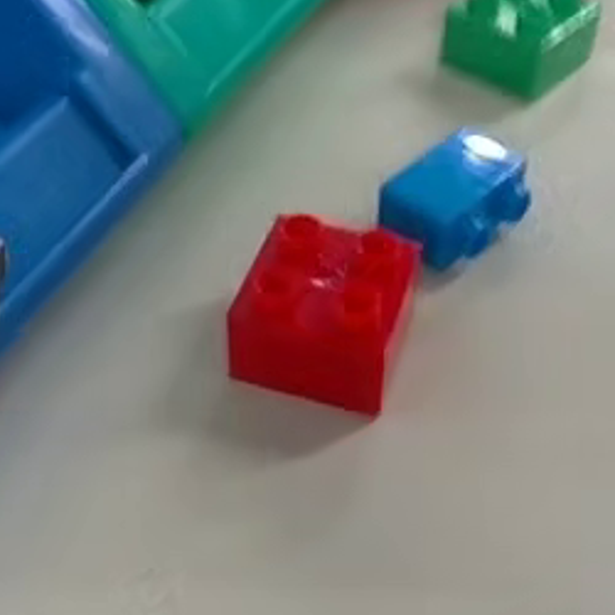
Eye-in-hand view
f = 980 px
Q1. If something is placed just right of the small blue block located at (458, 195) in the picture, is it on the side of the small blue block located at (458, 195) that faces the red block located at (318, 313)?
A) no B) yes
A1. A

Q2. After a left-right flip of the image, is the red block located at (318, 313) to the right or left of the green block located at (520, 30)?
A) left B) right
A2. B

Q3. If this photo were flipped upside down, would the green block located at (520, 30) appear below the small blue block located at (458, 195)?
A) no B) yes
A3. B

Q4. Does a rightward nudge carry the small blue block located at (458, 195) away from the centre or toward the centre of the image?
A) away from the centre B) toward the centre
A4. A

